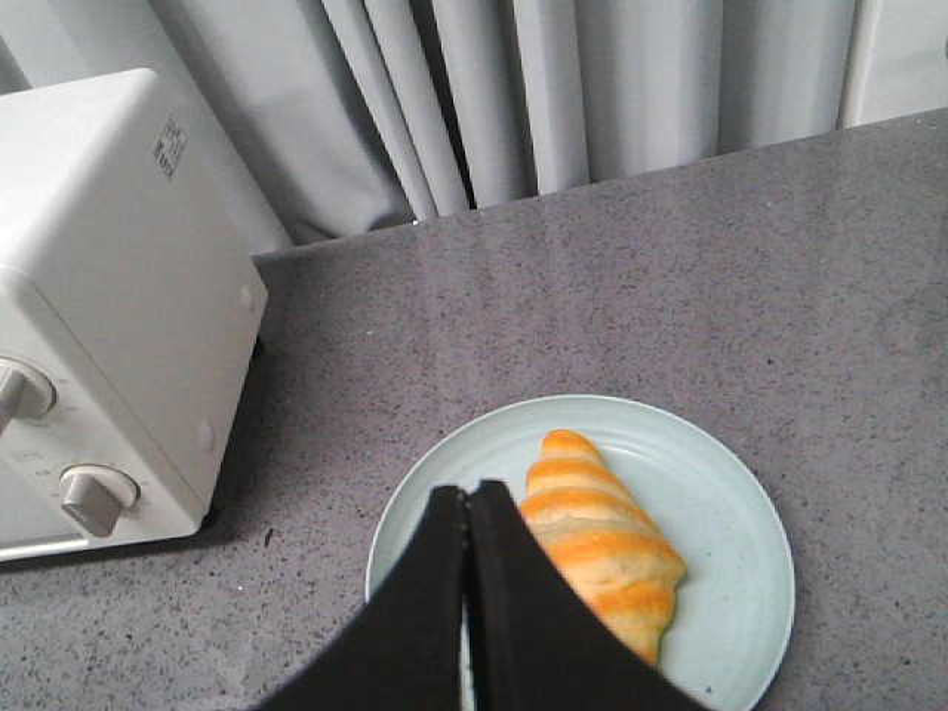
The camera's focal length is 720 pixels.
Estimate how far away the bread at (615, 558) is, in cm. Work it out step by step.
True size: about 10.3 cm
Endpoints: (538, 460), (669, 626)
Size in the image = sqrt((669 - 538)^2 + (626 - 460)^2) = 211 px
Depth = focal length * true size / size in the image = 720 * 10.3 / 211 = 35.1 cm
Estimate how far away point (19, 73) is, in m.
0.540
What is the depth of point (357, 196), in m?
0.648
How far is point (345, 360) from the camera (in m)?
0.522
